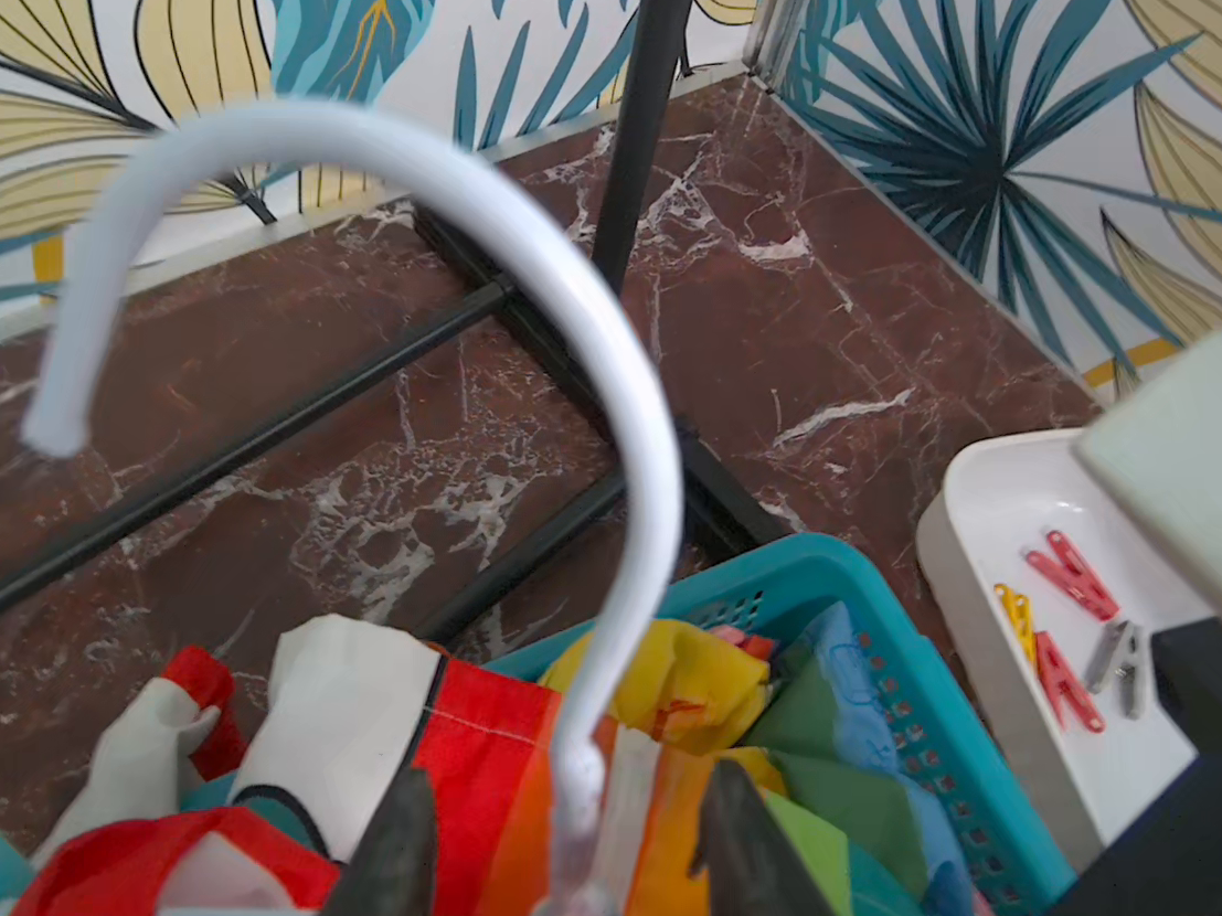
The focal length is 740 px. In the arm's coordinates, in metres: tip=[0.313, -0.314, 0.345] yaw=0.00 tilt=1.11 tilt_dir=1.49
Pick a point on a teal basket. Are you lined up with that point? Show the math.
Teal basket: at (914, 696)
Where the gripper would land if it went straight down: (568, 791)
Error right in the picture: about 0.194 m
Error up in the picture: about 0.074 m
Picture right, in the arm's axes = (cos(yaw), sin(yaw)) = (cos(0.00), sin(0.00)) = (1.000, 0.000)
Picture up, in the arm's axes = (-sin(yaw), cos(yaw)) = (0.000, 1.000)
Move = error right * picture right + error up * picture up = 0.194 * (1.000, 0.000) + 0.074 * (0.000, 1.000) = (0.194, 0.074) m
New position = tip + move = (0.313, -0.314) + (0.194, 0.074) = (0.507, -0.240) m
Length of the move = sqrt(0.194^2 + 0.074^2) = 0.208 m
Lined up (within 0.02 m)? 0.208 >= 0.02, so no
